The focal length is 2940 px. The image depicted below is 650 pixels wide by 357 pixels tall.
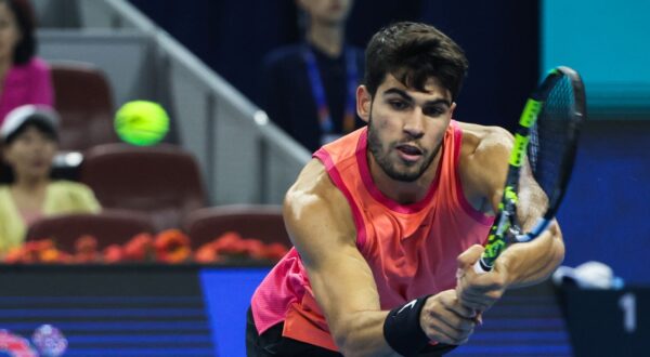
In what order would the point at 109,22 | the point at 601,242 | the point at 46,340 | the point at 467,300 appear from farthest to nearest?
the point at 109,22, the point at 601,242, the point at 46,340, the point at 467,300

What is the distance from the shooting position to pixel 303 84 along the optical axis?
51.6 feet

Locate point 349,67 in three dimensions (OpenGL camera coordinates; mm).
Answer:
(131, 597, -15820)

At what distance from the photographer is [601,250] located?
16281mm

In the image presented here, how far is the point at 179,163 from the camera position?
16.0 m

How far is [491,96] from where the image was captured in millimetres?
19609

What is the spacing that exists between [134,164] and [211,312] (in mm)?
3540

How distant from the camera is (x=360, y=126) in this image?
16312 mm

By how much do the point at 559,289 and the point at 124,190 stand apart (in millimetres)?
3978

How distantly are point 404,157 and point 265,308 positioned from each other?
138 centimetres

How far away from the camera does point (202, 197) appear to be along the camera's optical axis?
16.1 m

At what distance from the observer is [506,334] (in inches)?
487

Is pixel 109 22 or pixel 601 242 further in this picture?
pixel 109 22

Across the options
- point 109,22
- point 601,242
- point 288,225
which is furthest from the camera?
point 109,22

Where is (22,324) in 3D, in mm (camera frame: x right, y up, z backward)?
(-1254, -604, -12187)

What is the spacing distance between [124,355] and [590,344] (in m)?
1.99

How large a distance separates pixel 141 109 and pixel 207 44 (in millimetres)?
3783

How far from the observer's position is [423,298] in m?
7.76

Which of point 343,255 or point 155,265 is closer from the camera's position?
point 343,255

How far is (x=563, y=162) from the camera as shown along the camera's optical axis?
23.3 feet

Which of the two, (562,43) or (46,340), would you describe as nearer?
(46,340)

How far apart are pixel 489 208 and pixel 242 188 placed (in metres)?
8.63

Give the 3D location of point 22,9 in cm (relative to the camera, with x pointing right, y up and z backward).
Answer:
(-159, 89, -1549)
